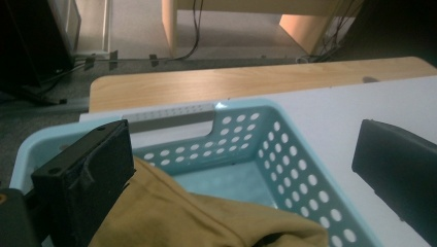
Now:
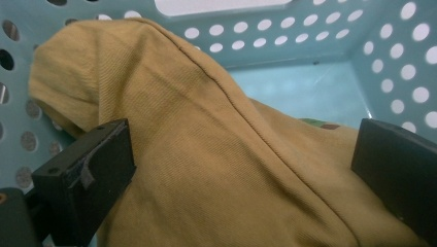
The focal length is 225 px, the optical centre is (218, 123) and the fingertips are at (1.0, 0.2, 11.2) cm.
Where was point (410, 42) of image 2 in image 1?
[276, 152]
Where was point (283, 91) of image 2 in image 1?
[214, 184]
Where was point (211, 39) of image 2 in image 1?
[162, 158]
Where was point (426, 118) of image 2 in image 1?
[293, 196]
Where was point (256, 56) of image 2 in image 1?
[193, 163]
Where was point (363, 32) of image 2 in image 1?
[256, 144]
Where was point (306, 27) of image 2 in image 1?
[221, 145]
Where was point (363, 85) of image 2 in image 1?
[263, 176]
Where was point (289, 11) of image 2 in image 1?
[208, 139]
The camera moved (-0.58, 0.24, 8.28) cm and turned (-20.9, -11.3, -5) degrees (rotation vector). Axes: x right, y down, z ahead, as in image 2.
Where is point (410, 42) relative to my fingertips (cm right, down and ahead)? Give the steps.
Match in image 1: (276, 152)
Lens distortion: small
Without the rotation = (276, 152) rotated by (20.9, 11.3, 5) degrees = (329, 75)
Parallax in x = 329 - 410 = -81 px
Pixels from centre = 329 - 218 = 111 px
Depth = (focal length × move right - pixels from centre × move ahead) / parallax = (225 × (-0.58) - 111 × 8.28) / (-81) = (-130.5 - 919.08) / (-81) = -1049.58 / (-81) = 13.0 cm
Right of the camera ≈ 11.3 cm
Down from the camera ≈ -4.7 cm
Offset = (right, down, depth) - fingertips = (11.3, -4.7, 13.0) - (1.0, 0.2, 11.2) = (10.3, -4.9, 1.8) cm
Between the fingers? no
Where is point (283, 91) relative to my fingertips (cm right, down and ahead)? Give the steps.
Match in image 1: (214, 184)
Lens distortion: small
Without the rotation = (214, 184) rotated by (20.9, 11.3, 5) degrees = (257, 102)
Parallax in x = 257 - 283 = -26 px
Pixels from centre = 257 - 218 = 39 px
Depth = (focal length × move right - pixels from centre × move ahead) / parallax = (225 × (-0.58) - 39 × 8.28) / (-26) = (-130.5 - 322.92) / (-26) = -453.42 / (-26) = 17.4 cm
Right of the camera = (x - centre x) × depth / focal length = (283 - 218) × 17.4 / 225 = 5.0 cm
Down from the camera = (y - centre y) × depth / focal length = (91 - 123) × 17.4 / 225 = -2.5 cm
Offset = (right, down, depth) - fingertips = (5.0, -2.5, 17.4) - (1.0, 0.2, 11.2) = (4.0, -2.7, 6.2) cm
Between the fingers? no
